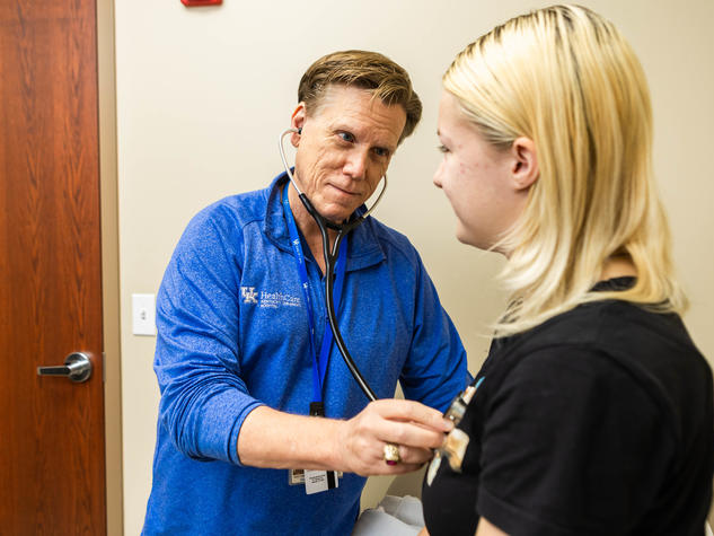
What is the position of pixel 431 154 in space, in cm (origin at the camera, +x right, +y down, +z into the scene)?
(20, -31, 155)

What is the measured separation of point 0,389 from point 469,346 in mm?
1462

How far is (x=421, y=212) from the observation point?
1567mm

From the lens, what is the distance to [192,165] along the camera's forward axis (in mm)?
1689

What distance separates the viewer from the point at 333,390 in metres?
1.15

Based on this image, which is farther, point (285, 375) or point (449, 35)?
point (449, 35)

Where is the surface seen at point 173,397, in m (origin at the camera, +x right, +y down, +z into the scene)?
(-0.31, 0.22, 0.95)

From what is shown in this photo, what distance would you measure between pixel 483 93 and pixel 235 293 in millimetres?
610

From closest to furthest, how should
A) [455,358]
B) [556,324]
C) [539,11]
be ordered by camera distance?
[556,324]
[539,11]
[455,358]

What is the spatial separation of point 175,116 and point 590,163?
135cm

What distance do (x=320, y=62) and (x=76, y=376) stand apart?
1.22 meters

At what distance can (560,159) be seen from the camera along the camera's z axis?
25.3 inches

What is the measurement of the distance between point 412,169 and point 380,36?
14.4 inches

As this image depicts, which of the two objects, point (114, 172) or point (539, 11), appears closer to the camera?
point (539, 11)

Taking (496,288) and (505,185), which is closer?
(505,185)

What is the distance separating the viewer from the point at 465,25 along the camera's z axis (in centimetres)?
149

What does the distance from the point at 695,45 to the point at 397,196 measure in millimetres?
807

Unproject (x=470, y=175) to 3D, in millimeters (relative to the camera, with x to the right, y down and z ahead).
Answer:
(145, -118, 727)

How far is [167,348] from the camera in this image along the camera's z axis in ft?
3.33

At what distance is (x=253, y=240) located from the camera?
3.71ft

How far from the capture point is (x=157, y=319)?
108cm

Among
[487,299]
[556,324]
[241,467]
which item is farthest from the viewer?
[487,299]

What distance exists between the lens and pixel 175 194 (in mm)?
1703
